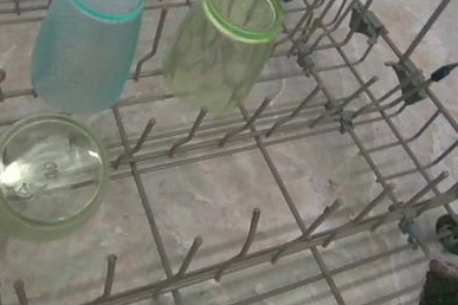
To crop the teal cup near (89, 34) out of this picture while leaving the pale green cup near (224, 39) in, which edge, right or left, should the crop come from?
Left.
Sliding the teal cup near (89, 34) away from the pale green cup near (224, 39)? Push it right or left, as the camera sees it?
Left.
